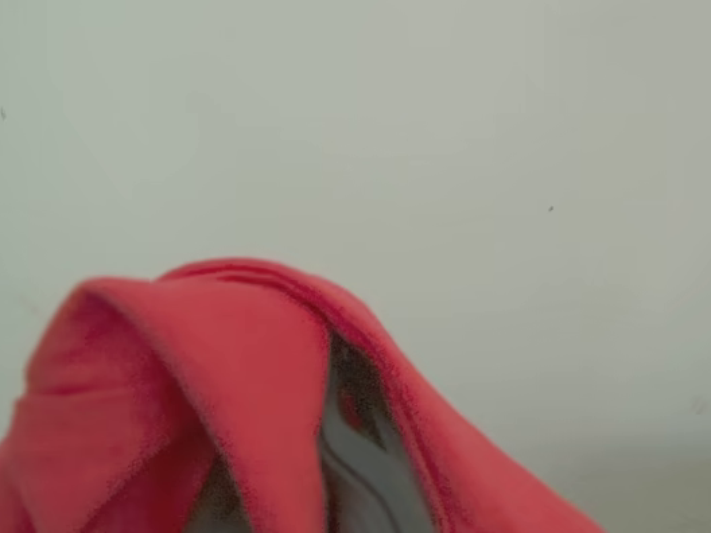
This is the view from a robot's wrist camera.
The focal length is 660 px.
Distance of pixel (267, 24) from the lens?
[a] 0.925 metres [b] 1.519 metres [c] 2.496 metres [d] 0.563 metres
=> d
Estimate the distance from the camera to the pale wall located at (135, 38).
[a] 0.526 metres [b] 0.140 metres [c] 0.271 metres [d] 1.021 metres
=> a
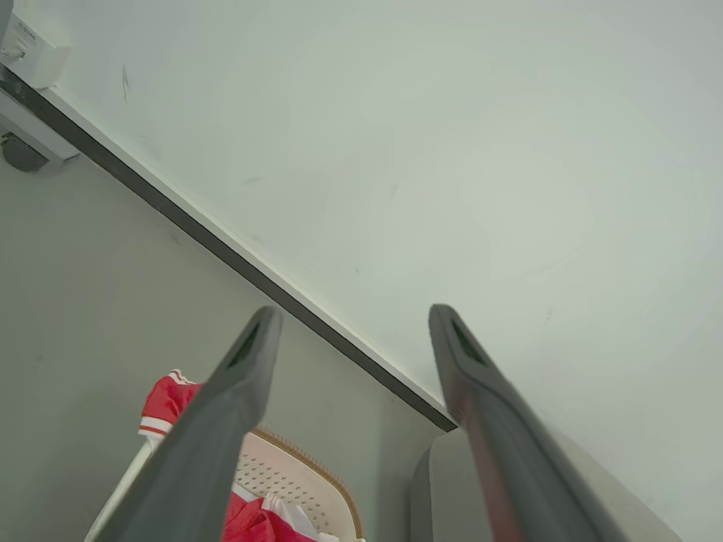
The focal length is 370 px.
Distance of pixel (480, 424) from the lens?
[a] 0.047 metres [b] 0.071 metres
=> b
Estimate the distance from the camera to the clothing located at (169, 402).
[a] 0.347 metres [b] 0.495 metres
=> a
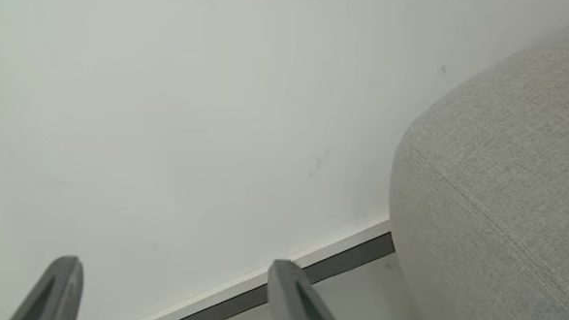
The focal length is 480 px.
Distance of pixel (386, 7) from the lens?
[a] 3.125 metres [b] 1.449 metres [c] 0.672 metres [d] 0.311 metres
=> c
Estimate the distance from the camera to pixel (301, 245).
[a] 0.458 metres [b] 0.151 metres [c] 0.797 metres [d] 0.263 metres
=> c
